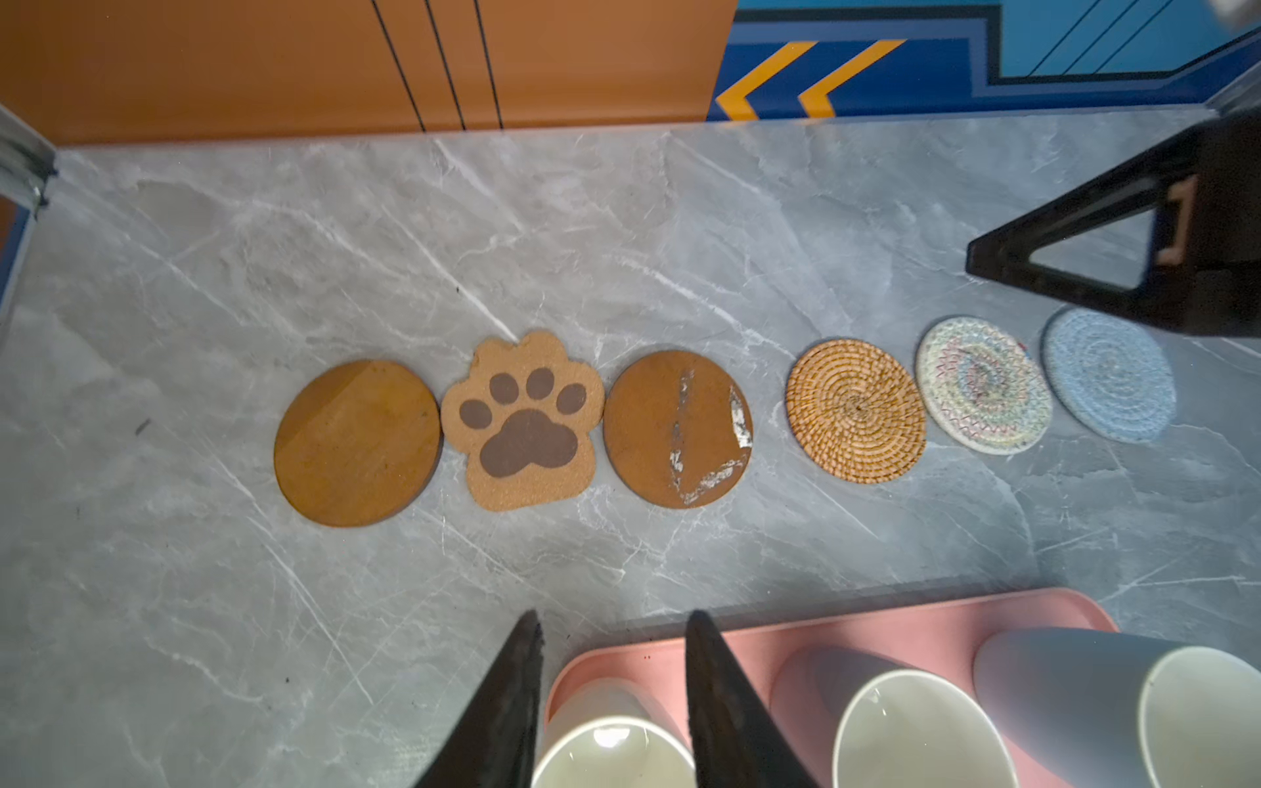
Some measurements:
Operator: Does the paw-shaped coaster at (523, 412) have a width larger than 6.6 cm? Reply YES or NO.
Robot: YES
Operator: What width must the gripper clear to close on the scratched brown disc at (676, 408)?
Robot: A grasp on the scratched brown disc at (676, 408) requires a jaw opening of about 10.8 cm.
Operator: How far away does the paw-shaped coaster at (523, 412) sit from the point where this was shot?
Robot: The paw-shaped coaster at (523, 412) sits 32.1 cm from the camera.
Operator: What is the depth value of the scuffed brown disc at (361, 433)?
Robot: The estimated depth of the scuffed brown disc at (361, 433) from the camera is 30.6 cm.
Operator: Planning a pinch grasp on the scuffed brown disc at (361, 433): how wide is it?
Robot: The width across the scuffed brown disc at (361, 433) works out to 11.0 cm.
